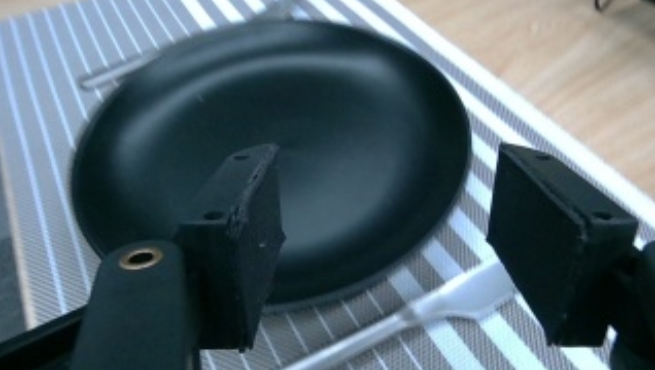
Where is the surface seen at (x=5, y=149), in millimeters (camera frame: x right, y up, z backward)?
(-206, 23, -301)

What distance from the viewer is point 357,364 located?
0.654ft

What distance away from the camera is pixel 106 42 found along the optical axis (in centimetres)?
36.8

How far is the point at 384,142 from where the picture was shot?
27.1 cm

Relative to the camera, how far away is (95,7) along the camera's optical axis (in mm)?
400

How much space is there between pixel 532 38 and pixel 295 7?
0.193 metres

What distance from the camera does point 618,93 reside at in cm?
29.2

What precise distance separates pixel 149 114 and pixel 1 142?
0.339 feet

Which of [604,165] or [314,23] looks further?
[314,23]

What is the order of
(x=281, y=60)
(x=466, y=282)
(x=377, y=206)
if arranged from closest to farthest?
(x=466, y=282)
(x=377, y=206)
(x=281, y=60)

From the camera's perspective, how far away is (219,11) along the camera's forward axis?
38.4 centimetres

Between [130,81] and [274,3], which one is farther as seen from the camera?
[274,3]

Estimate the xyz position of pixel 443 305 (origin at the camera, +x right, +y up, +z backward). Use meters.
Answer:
(0.056, -0.057, -0.208)

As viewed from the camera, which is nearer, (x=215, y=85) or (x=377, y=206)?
(x=377, y=206)

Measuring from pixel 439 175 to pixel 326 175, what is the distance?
0.065 meters

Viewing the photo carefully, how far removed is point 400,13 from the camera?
366mm

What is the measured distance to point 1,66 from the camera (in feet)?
1.168

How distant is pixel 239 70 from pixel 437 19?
16.7 cm

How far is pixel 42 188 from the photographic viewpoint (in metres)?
0.279

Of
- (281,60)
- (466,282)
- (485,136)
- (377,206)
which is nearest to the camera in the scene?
(466,282)

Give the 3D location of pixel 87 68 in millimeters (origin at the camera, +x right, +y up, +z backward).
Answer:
(-177, 86, -347)

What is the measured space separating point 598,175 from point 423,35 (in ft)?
0.553

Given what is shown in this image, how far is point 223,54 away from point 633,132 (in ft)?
0.893
